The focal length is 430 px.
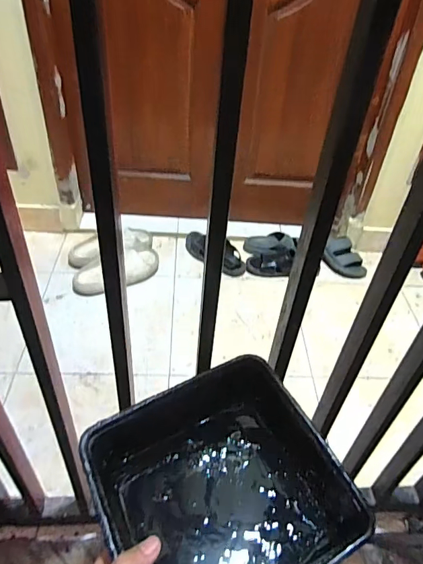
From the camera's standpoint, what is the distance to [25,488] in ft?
2.491

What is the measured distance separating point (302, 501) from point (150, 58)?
1.366 m

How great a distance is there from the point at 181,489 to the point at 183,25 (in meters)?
1.333

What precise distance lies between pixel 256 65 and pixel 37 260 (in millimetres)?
962

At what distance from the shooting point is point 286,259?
1.534m

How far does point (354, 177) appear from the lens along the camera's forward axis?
156.4 centimetres

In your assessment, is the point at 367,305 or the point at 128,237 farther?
the point at 128,237

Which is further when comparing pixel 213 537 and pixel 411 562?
pixel 411 562

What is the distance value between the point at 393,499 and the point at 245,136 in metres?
1.182

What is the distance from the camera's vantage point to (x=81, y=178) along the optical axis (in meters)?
1.600

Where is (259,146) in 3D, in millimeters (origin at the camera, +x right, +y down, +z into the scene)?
(170, -473, 1508)

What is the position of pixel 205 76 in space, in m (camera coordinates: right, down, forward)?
(-0.016, -0.664, 1.406)

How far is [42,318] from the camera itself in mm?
496

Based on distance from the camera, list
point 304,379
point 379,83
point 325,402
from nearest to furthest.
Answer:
point 325,402, point 304,379, point 379,83

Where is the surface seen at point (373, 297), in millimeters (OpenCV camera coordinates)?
(187, 19, 489)

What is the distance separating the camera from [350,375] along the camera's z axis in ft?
1.864

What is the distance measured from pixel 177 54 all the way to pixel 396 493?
1.355 meters

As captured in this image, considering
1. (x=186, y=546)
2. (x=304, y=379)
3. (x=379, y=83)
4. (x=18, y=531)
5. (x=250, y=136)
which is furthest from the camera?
(x=250, y=136)

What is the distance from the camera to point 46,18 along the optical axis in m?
1.264

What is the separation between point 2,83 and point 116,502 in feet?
4.302

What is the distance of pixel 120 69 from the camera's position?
1395 millimetres

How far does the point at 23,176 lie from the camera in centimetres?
150.8

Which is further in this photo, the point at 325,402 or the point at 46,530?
the point at 46,530
